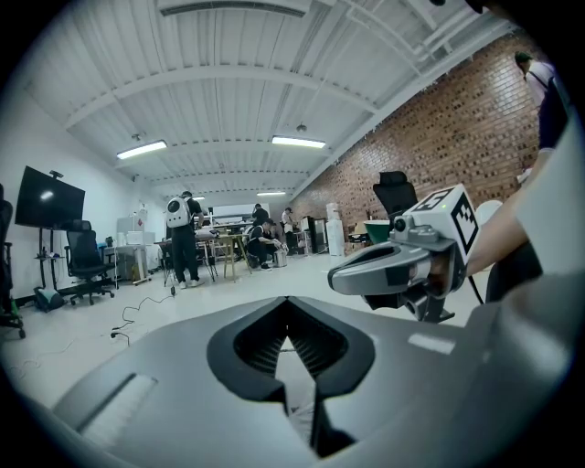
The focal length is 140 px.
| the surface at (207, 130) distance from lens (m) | 2.18 |
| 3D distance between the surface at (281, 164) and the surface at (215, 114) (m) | 2.46 |
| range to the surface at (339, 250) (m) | 3.09 |
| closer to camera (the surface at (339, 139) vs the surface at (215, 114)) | surface at (215, 114) |
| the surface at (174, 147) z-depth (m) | 2.29 |
